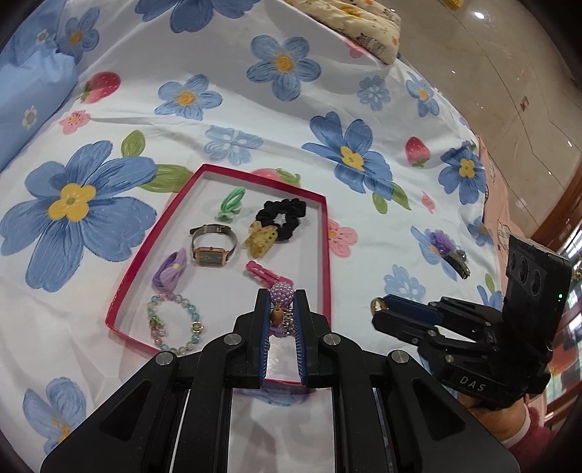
Please report the distance between the lens and the spot at <191, 152>.
36 cm
is the spot at <402, 79> closer than 90 cm to the camera
yes
How far does the spot at <342, 122> sit from the spot at <210, 312>?
55 cm
Work out how far the spot at <248, 241> is from the camera's viewpoint.
29 cm
Where along the depth axis is the spot at <132, 294>, counting from the camera?
19 cm
How much distance separates the camera from the spot at <236, 428>?
13 cm
Guess how far the spot at <210, 312> is from the lens.
21 cm
What is the depth value of the spot at <342, 122>?
52 cm
